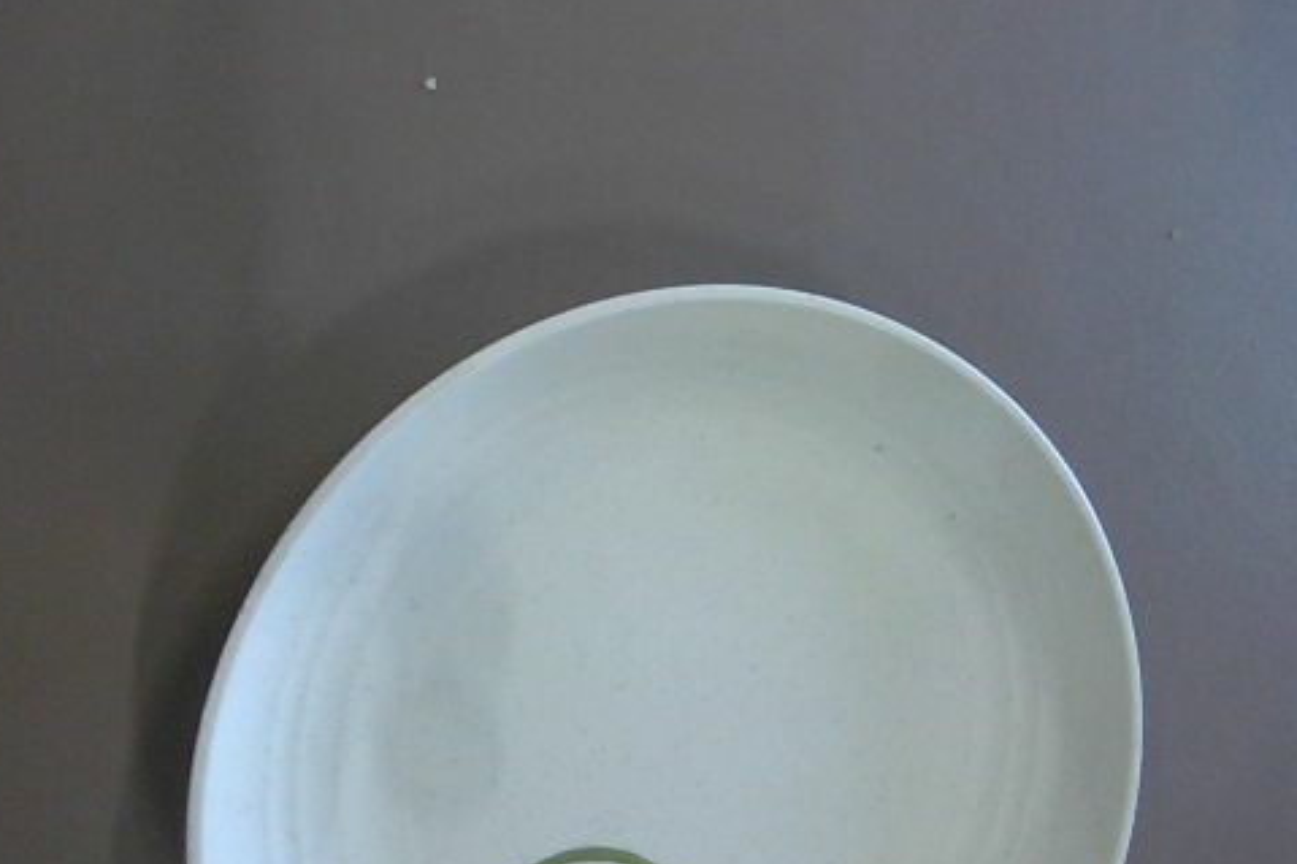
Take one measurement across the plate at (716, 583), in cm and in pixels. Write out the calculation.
True size ≈ 20.8 cm
Edge pixels: (231, 635), (1133, 635)
Apparent size = 1133 - 231 = 902 px
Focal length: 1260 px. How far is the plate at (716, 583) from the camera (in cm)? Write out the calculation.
Distance = focal length × true size / apparent size = 1260 × 20.8 / 902 = 29.1 cm
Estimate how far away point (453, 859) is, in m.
0.273
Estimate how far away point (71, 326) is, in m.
0.249
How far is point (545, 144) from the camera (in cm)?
27.8
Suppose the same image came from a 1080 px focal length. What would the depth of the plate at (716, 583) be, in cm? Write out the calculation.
Distance = focal length × true size / apparent size = 1080 × 20.8 / 902 = 24.9 cm
